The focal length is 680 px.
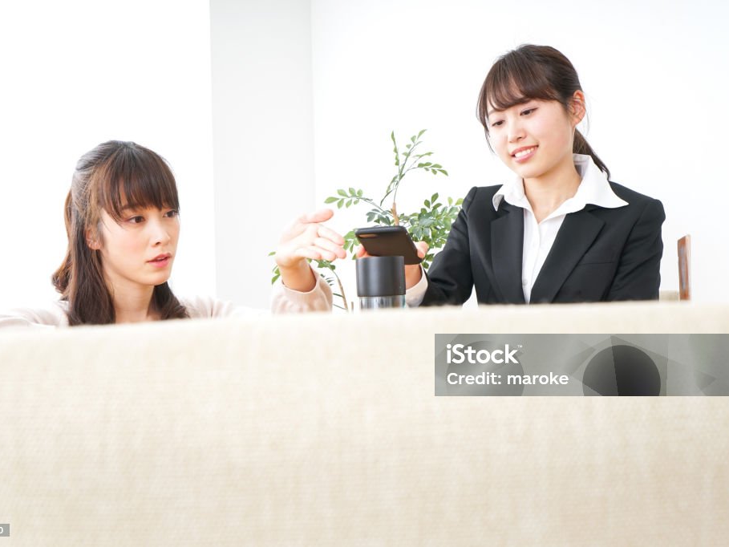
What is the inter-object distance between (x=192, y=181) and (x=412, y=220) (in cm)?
149

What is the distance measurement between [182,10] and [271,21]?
0.65 m

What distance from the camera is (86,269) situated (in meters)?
1.42

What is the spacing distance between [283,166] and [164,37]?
106cm

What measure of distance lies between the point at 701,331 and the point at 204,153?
3.85 m

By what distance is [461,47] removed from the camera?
3.97 m

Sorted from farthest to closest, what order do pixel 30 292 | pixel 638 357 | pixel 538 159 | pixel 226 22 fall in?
pixel 226 22, pixel 30 292, pixel 538 159, pixel 638 357

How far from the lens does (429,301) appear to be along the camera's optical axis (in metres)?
1.56

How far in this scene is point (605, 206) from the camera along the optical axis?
5.50ft

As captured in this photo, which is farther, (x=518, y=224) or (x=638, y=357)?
(x=518, y=224)

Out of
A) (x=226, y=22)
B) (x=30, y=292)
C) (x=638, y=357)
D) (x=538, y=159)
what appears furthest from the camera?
(x=226, y=22)

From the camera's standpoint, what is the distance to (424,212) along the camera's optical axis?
304 cm

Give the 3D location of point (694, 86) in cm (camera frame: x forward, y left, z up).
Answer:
(323, -155, 88)

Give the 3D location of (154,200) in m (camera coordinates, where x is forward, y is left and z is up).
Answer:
(1.42, 0.44, 0.15)

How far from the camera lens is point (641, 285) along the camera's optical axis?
1.63 metres

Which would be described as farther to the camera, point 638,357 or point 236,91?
point 236,91

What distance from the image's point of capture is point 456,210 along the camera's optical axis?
10.3ft

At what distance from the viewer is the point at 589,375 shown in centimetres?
30

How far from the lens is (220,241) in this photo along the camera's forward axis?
3953mm

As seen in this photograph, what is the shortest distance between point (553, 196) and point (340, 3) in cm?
321

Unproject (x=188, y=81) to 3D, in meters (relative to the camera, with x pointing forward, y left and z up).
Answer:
(3.89, 1.00, 1.10)

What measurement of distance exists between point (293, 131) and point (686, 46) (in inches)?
92.2

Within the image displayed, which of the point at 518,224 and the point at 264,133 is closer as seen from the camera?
the point at 518,224
